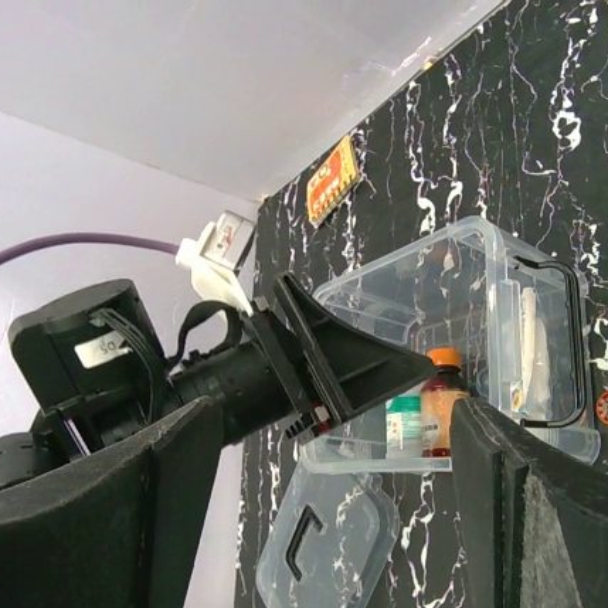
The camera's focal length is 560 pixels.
Measuring sideways from the brown bottle seen at (x=441, y=390), which edge of the frame, right or left, could a ruler reach only in the longest distance?

left

Which vertical edge of the picture, left or right, is nearest to the brown bottle seen at (x=441, y=390)?

right

